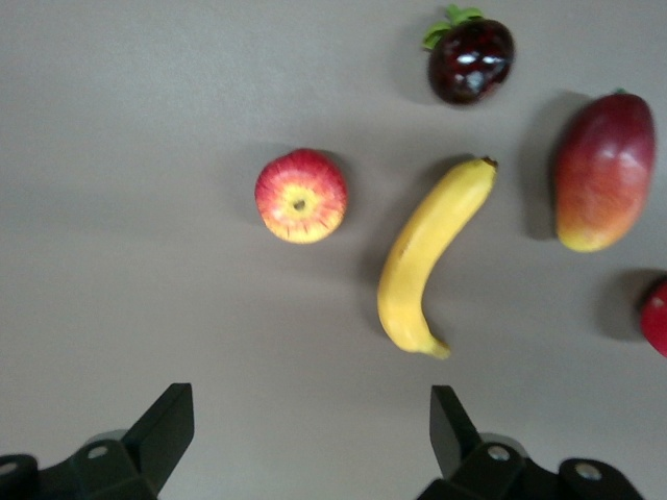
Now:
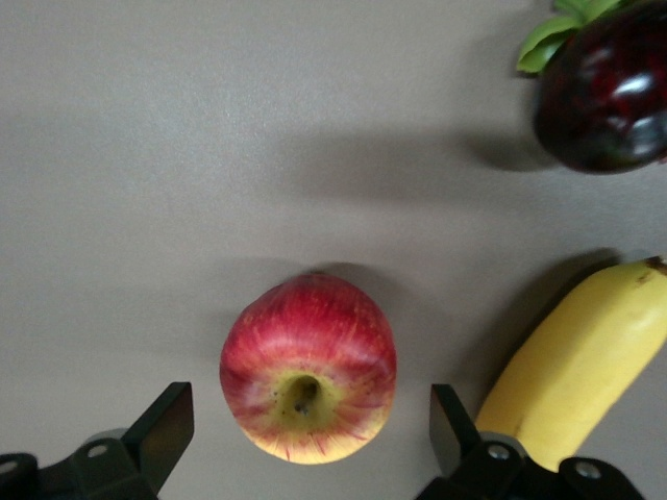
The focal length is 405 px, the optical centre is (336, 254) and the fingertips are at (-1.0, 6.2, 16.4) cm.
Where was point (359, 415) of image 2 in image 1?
[326, 212]
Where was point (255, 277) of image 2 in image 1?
[268, 153]
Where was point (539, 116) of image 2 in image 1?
[427, 71]
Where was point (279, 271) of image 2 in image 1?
[283, 150]
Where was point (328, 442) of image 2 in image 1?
[309, 225]
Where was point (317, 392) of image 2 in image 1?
[305, 204]
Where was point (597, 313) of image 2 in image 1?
[452, 181]
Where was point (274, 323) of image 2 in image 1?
[288, 162]
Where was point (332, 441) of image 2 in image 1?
[312, 225]
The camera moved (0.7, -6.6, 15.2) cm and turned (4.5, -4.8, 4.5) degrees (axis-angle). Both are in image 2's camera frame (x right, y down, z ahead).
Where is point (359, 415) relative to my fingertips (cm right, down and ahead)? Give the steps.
Match in image 1: (326, 212)
Lens distortion: small
Corrected for the turn = (326, 212) rotated by (-4.5, 4.8, -4.5) degrees = (358, 243)
Disparity in y = 243 - 415 = -172 px
Pixels from centre = 243 - 254 = -11 px
Depth = (focal length × move down - pixels from centre × move ahead) / disparity = (405 × (-6.6) - (-11) × 15.2) / (-172) = (-2673 - (-167.2)) / (-172) = -2505.8 / (-172) = 14.6 cm
Right of the camera = (x - centre x) × depth / focal length = (359 - 336) × 14.6 / 405 = 0.8 cm
Down from the camera = (y - centre y) × depth / focal length = (415 - 254) × 14.6 / 405 = 5.8 cm
From the fingertips = (right, down, depth) - fingertips = (0.8, 5.8, 14.6) - (-1.0, 6.2, 16.4) = (1.8, -0.4, -1.8) cm
Would closing now pinch that exact spot? yes
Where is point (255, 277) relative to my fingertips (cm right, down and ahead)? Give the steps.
Match in image 1: (268, 153)
Lens distortion: small
Corrected for the turn = (268, 153) rotated by (-4.5, 4.8, -4.5) degrees = (297, 191)
Disparity in y = 191 - 277 = -86 px
Pixels from centre = 191 - 254 = -63 px
Depth = (focal length × move down - pixels from centre × move ahead) / disparity = (405 × (-6.6) - (-63) × 15.2) / (-86) = (-2673 - (-957.6)) / (-86) = -1715.4 / (-86) = 19.9 cm
Right of the camera = (x - centre x) × depth / focal length = (255 - 336) × 19.9 / 405 = -4.0 cm
Down from the camera = (y - centre y) × depth / focal length = (277 - 254) × 19.9 / 405 = 1.1 cm
From the fingertips = (right, down, depth) - fingertips = (-4.0, 1.1, 19.9) - (-1.0, 6.2, 16.4) = (-3.0, -5.1, 3.5) cm
Would closing now pinch that exact spot? no
